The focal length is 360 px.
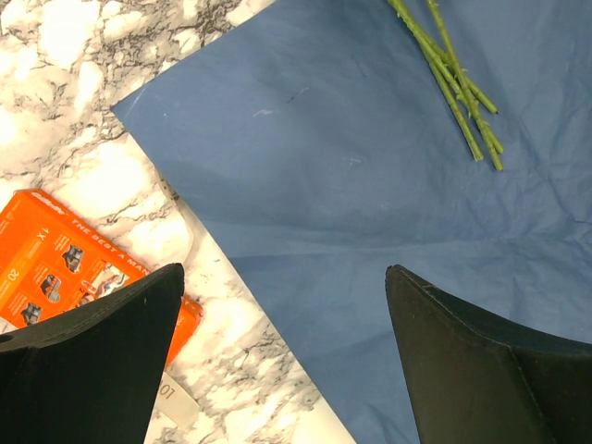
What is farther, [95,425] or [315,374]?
[315,374]

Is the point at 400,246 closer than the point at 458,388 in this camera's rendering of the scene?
No

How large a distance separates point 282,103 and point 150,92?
0.344 ft

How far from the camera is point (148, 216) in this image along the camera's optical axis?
1.023 feet

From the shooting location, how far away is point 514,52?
0.961 ft

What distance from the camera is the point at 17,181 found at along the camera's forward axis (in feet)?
0.995

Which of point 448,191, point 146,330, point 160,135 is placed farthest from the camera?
point 448,191

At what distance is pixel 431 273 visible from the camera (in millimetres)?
327

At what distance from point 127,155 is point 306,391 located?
0.884ft

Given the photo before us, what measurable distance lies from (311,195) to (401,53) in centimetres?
13.6

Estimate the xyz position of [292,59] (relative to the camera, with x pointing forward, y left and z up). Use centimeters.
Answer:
(29.1, 0.5, 13.4)

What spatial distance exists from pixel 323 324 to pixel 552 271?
21.7 centimetres

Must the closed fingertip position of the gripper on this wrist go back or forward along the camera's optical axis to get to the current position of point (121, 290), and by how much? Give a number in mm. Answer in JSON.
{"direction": "back", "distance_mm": 38}

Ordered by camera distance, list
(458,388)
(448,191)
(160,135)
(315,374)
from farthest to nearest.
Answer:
(315,374) > (448,191) > (160,135) > (458,388)

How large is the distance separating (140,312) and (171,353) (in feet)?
0.757

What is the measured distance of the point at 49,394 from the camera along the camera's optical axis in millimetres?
70

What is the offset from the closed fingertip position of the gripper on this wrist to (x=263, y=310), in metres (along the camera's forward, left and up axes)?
(0.180, 0.026, -0.057)

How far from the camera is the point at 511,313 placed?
0.337m

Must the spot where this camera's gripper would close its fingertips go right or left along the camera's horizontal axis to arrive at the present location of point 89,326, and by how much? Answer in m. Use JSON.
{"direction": "left", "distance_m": 0.043}

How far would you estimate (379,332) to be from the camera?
0.337 meters

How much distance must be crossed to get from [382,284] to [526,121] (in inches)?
7.30

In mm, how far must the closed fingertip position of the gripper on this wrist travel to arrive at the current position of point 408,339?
55

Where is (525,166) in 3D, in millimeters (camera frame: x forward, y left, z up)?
(311, -197, 52)

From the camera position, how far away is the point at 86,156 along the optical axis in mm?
301

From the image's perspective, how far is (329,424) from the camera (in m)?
0.354

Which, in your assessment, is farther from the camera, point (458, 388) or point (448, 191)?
point (448, 191)

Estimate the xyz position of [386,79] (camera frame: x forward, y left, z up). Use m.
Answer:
(0.294, -0.072, 0.120)
